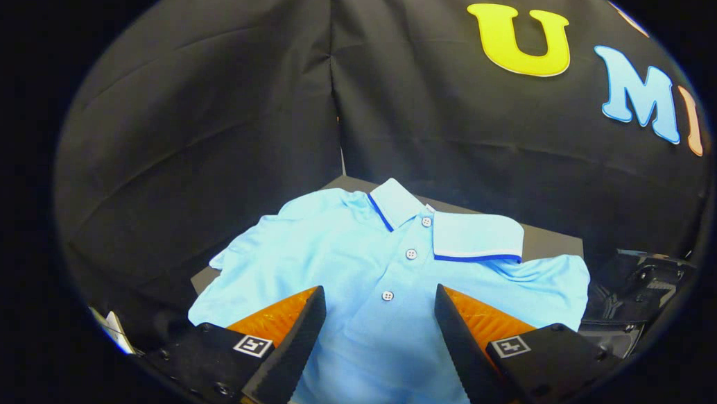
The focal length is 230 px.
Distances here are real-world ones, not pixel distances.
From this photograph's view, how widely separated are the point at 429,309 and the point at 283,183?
72.0 centimetres

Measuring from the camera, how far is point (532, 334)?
0.185 feet

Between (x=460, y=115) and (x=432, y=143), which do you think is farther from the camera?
(x=432, y=143)

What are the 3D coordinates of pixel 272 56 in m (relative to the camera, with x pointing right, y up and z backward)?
(-0.298, 0.529, -0.545)

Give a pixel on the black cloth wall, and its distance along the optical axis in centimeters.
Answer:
(214,116), 54.1 centimeters

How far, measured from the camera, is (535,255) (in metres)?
0.178

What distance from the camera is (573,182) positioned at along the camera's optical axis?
1.555 feet

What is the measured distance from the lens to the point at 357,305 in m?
0.154

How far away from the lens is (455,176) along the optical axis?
73.6cm

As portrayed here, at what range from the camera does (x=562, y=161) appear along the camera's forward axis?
477 mm

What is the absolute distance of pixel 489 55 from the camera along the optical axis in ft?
1.470

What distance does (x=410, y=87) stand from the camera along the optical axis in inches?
23.96

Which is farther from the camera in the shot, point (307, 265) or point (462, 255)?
point (307, 265)

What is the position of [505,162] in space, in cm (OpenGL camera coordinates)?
(46.7, 14.7, -61.1)

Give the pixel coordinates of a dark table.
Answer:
[547,241]

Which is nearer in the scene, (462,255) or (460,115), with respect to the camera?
(462,255)

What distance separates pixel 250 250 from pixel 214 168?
541 mm

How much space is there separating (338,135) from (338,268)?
70.7 cm

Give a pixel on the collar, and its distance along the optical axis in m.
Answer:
(474, 235), 0.176 m

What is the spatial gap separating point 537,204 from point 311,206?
734 mm

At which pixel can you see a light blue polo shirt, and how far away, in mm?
(360,268), 185 mm
